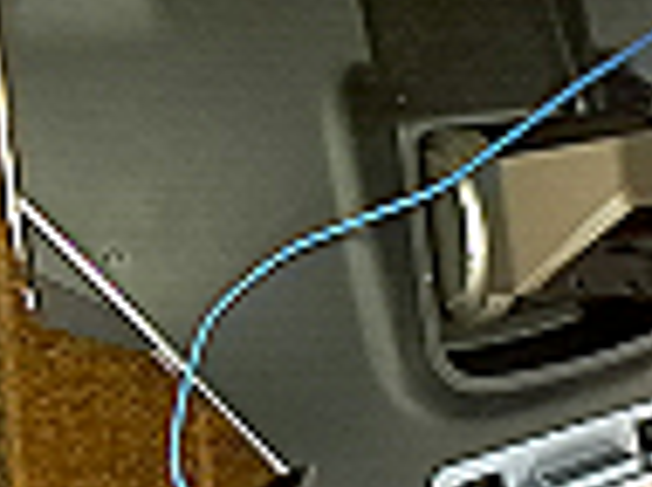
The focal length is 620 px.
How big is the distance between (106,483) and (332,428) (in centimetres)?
39.9

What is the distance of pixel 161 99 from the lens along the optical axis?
0.394 m

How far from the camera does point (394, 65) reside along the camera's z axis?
0.456m

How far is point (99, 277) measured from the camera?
379mm

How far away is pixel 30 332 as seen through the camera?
0.674 m

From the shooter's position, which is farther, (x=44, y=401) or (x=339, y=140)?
(x=44, y=401)

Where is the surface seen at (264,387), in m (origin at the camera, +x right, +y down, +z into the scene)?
(-0.036, 0.088, 0.389)

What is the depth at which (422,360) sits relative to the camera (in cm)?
40.2

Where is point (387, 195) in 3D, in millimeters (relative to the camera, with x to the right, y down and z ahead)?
(41, -31, 402)

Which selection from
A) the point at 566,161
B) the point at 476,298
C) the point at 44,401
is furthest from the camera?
the point at 44,401

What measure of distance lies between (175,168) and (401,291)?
159mm

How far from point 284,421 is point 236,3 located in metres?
0.266

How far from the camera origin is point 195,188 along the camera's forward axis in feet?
1.290

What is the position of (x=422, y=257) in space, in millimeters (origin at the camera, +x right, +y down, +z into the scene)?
(60, 9, 385)

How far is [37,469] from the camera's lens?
679 millimetres

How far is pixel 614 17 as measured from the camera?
48.2 centimetres

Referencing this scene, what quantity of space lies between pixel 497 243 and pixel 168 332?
19.8 centimetres

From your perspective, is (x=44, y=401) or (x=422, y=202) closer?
(x=422, y=202)

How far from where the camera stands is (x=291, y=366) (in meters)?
0.392

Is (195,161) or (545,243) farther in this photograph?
(195,161)

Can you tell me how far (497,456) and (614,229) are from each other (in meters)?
0.196

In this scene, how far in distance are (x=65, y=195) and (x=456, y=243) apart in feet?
0.746

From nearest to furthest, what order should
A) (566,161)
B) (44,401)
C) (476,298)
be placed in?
(566,161) < (476,298) < (44,401)
